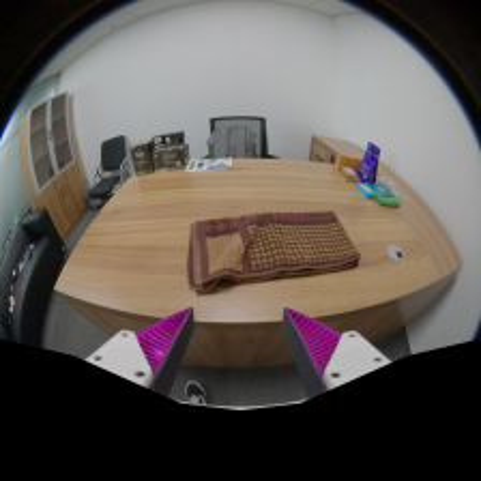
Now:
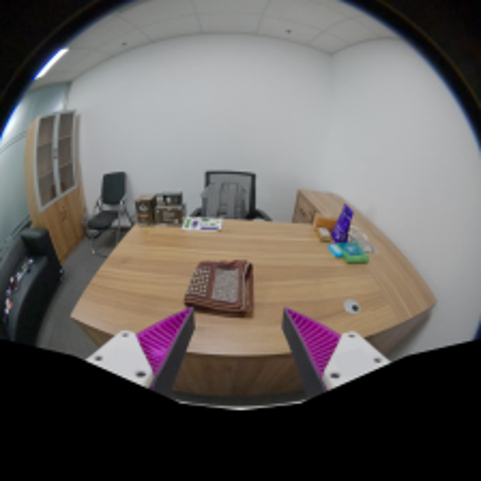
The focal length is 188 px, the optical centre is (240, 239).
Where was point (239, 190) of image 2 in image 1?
[248, 134]
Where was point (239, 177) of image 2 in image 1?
[247, 121]
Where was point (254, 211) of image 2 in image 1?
[267, 155]
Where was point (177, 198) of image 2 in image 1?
[178, 138]
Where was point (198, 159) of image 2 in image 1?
[201, 111]
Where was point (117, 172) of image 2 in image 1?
[115, 137]
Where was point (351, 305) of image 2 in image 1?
[395, 252]
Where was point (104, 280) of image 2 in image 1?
[93, 238]
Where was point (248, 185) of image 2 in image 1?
[258, 129]
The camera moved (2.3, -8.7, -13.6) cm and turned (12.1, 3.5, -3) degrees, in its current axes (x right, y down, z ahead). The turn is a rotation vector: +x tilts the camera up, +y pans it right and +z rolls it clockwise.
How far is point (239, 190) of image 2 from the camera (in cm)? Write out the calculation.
Match in image 1: (248, 134)
Lens distortion: too large to triangulate
Estimated depth ≈ 140.6 cm
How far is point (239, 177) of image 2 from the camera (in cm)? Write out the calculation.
Match in image 1: (247, 121)
Lens distortion: too large to triangulate
Estimated depth ≈ 146.9 cm
